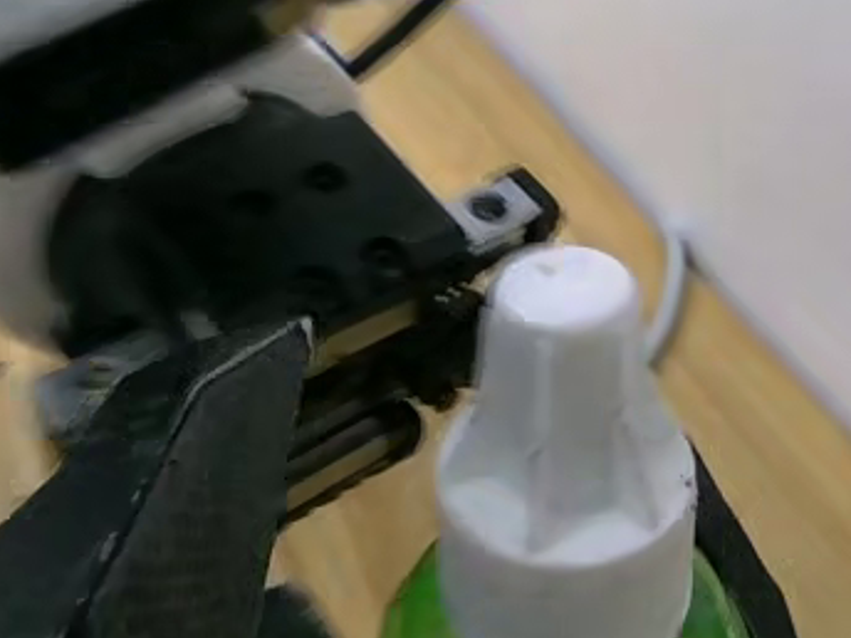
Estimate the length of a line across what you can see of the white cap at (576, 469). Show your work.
Physical size ≈ 3.3 cm
Opposite edges: (439, 469), (693, 469)
Apparent size = 693 − 439 = 254 px
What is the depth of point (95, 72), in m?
0.091
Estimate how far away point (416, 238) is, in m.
0.131
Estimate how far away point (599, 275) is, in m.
0.114
